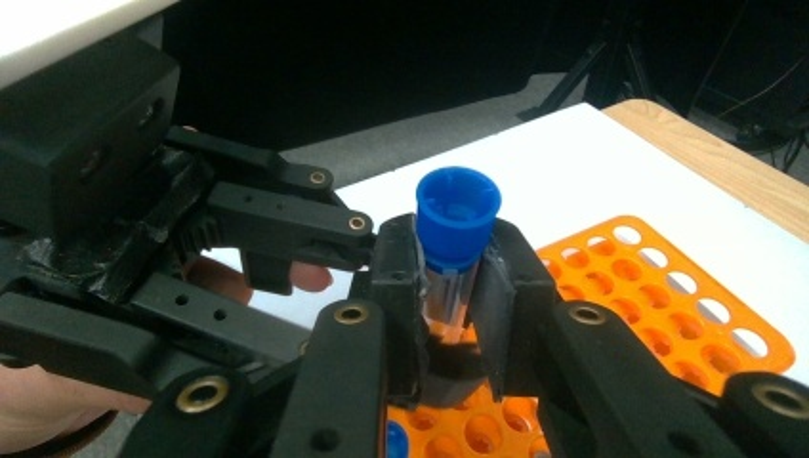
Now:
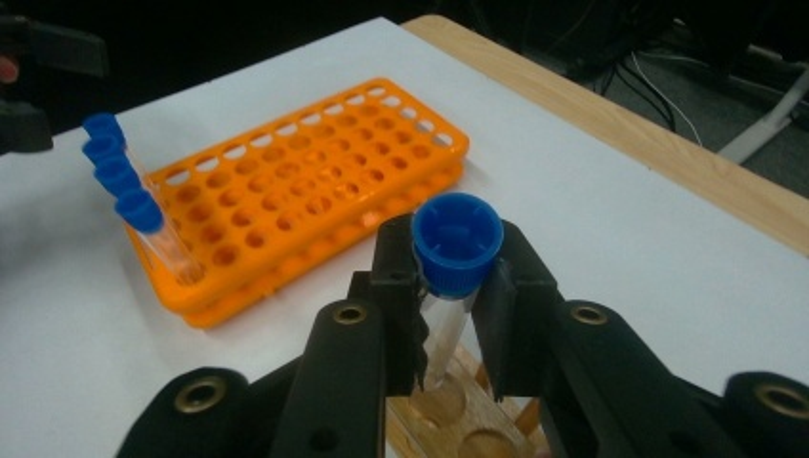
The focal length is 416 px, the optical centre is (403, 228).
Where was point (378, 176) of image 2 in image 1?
hidden
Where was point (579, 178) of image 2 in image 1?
out of view
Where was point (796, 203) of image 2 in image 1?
out of view
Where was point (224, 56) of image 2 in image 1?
[369, 98]
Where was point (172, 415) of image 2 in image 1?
on the gripper
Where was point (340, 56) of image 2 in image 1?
[541, 151]
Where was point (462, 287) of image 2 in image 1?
on the gripper
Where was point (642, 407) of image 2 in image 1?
on the gripper
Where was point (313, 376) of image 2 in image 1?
on the gripper
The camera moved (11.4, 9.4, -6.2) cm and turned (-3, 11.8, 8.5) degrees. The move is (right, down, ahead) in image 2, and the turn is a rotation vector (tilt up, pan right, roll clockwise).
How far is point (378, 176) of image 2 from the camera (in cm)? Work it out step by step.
Match in image 1: hidden, so can't triangulate
Depth: about 30.9 cm
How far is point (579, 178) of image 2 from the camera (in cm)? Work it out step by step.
Match in image 1: out of view, so can't triangulate
Depth: about 36.7 cm
